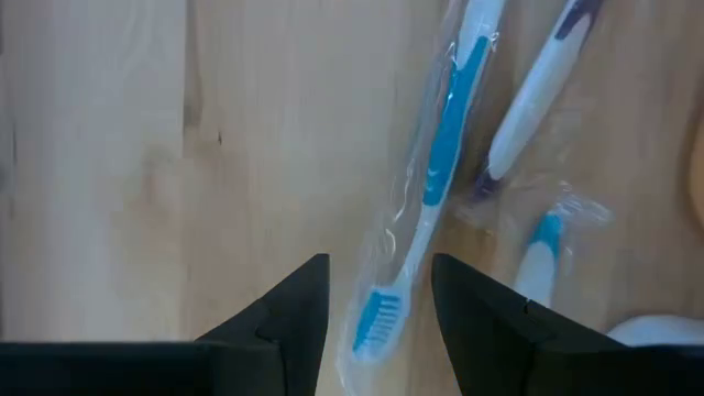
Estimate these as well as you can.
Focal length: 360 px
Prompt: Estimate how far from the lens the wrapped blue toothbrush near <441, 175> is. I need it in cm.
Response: 13.4 cm

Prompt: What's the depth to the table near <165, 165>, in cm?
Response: 15.1 cm

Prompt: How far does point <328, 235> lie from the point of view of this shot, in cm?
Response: 14.5 cm

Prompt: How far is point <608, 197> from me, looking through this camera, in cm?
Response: 12.8 cm

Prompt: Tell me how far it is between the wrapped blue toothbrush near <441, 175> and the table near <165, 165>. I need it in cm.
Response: 11.5 cm

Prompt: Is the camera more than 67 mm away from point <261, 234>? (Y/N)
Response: Y

